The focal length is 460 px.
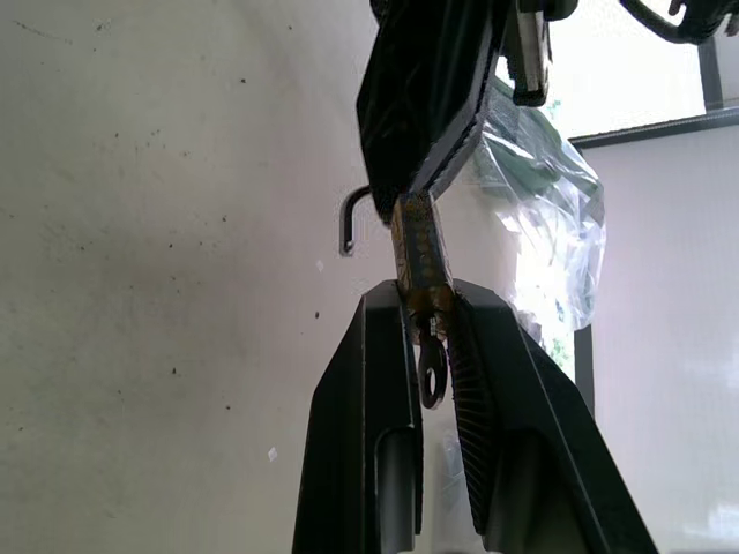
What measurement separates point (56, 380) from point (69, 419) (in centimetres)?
1.2

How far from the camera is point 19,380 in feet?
0.379

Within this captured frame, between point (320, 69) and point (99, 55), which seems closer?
point (99, 55)

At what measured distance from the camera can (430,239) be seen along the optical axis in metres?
0.093

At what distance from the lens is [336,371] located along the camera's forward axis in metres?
0.071

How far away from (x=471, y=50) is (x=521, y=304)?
0.481 metres

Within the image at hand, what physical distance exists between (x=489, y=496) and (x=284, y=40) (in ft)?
0.755

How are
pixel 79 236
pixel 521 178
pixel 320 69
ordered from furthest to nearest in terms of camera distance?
pixel 521 178
pixel 320 69
pixel 79 236

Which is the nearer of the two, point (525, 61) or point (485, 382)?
point (485, 382)

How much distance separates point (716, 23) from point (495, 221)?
40.3cm

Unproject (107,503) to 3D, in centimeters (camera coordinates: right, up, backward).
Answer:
(-7.7, -6.8, -13.5)

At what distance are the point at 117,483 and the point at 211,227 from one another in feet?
0.306

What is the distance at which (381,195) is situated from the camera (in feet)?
0.356

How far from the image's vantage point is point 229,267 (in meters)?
0.186

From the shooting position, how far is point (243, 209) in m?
0.194

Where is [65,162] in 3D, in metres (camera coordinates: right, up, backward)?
(-0.087, 0.033, -0.131)

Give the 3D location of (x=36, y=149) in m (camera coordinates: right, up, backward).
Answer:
(-0.090, 0.035, -0.124)

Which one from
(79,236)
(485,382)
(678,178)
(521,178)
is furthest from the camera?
(678,178)

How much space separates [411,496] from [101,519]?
0.375 ft

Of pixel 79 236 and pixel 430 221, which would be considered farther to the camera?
pixel 79 236

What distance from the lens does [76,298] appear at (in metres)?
0.131

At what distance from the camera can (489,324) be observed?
0.240 ft

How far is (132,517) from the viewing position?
5.56 inches
